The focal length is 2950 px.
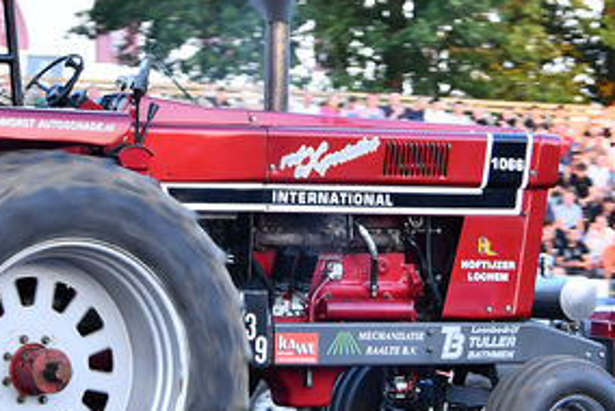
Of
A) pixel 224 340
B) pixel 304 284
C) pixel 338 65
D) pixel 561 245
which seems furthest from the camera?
pixel 338 65

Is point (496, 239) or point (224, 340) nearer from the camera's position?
point (224, 340)

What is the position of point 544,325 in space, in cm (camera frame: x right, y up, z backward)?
(107, -54, -1331)

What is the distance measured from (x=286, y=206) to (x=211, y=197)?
1.23 ft

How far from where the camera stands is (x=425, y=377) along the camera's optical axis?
44.2 feet

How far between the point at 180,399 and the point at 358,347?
1.99m

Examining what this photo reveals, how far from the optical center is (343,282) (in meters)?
12.8

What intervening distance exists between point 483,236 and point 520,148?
1.44ft

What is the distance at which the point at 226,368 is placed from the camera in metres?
10.4

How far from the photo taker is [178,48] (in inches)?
1378

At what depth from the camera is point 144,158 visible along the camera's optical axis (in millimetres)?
11667

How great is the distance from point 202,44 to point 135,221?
81.1 feet

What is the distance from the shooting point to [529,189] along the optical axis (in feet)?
43.9

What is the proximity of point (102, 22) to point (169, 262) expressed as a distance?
2724 cm

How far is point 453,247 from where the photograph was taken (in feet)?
43.3

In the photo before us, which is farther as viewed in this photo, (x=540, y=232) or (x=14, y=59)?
(x=540, y=232)

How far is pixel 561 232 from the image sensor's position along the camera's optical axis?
98.8 feet

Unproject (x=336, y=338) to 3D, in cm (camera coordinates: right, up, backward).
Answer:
(12, -55, -1215)

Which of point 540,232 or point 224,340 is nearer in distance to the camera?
point 224,340

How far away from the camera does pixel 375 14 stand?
1578 inches

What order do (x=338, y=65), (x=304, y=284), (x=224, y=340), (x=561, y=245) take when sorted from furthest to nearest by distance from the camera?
1. (x=338, y=65)
2. (x=561, y=245)
3. (x=304, y=284)
4. (x=224, y=340)

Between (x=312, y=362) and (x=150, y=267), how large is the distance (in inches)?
74.1

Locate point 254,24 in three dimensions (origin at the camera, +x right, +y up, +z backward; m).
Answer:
(-0.61, 2.08, -33.86)
